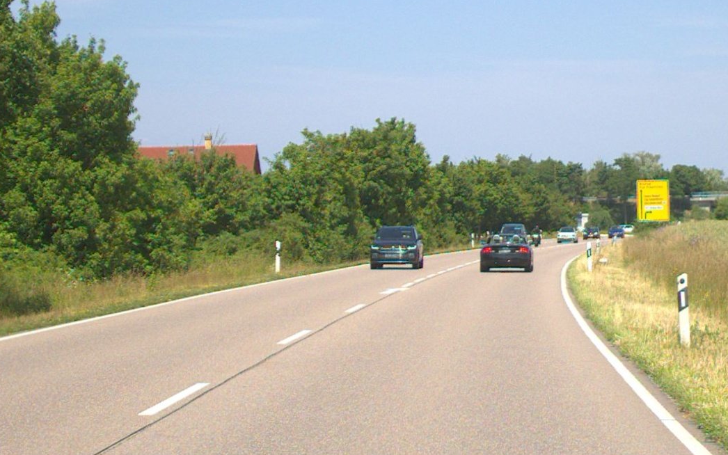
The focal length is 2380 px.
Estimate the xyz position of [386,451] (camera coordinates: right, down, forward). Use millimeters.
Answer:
(156, 1536, 16437)

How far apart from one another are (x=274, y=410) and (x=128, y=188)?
40.9 meters

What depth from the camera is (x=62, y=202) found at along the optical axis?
194 ft

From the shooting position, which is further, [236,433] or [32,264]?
[32,264]

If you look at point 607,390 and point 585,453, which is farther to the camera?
point 607,390

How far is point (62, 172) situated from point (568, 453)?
1740 inches

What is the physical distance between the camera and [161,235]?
70767mm

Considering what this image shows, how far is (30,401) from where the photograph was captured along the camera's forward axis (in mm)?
21158

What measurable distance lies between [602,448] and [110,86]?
44150mm

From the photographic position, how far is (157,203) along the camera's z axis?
70.6 metres

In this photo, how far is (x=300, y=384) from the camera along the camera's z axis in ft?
76.8

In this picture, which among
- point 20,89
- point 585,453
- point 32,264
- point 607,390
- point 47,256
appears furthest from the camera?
point 47,256

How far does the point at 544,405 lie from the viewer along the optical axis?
67.2 feet

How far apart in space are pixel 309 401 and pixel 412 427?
275cm

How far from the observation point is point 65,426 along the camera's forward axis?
18.5m

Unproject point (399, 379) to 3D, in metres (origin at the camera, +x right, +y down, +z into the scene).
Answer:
(0.35, 1.53, 24.14)

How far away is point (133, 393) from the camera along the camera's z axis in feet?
72.6

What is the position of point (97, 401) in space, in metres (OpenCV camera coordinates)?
(-2.35, 1.53, 21.17)

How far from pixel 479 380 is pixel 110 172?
122 ft

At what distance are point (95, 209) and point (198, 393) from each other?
38.1 metres

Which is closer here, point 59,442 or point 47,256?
point 59,442

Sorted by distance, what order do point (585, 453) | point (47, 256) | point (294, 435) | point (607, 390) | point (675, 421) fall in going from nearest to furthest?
point (585, 453)
point (294, 435)
point (675, 421)
point (607, 390)
point (47, 256)

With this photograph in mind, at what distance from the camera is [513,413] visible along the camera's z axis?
1967 cm
